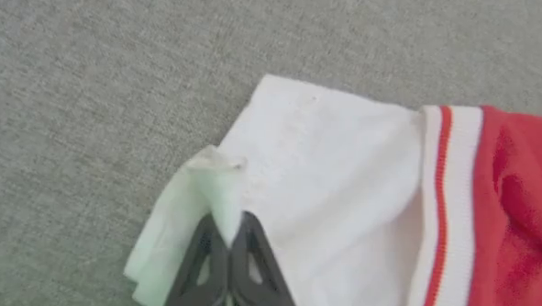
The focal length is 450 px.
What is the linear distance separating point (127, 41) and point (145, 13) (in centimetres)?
1.3

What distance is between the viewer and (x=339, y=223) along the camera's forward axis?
122 millimetres

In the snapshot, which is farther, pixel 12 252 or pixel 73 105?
pixel 73 105

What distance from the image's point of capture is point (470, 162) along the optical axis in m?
0.138

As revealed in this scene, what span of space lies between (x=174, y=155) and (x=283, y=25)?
6.4 centimetres

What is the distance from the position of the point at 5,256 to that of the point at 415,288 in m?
0.103

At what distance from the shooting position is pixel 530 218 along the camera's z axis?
14.4cm

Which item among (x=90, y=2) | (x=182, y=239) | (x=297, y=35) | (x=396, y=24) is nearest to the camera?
(x=182, y=239)

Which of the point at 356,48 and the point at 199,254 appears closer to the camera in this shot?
the point at 199,254

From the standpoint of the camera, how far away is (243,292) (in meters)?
0.077

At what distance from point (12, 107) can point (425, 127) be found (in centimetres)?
11.6

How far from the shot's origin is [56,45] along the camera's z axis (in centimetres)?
12.1

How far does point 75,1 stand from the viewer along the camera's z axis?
0.129 meters

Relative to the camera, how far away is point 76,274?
99mm

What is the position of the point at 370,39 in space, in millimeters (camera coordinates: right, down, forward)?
(35, -40, 170)

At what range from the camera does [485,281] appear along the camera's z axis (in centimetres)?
12.5

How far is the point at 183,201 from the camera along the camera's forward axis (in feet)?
0.359

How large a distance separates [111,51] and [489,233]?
119 mm

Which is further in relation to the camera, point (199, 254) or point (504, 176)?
point (504, 176)

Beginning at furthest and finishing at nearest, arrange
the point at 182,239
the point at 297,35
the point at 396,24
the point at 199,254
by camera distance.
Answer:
the point at 396,24 > the point at 297,35 > the point at 182,239 > the point at 199,254

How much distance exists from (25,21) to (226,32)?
60 millimetres

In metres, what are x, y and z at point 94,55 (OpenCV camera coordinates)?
(-0.050, -0.028, 0.124)

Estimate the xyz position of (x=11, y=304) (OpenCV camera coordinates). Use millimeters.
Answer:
(-58, 34, 91)
